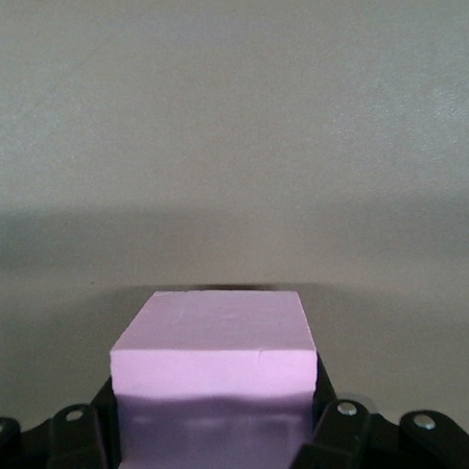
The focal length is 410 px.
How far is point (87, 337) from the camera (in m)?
0.209
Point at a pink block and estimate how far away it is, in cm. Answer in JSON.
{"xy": [215, 367], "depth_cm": 11.9}
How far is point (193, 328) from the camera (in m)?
0.137
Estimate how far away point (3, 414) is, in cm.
21.4
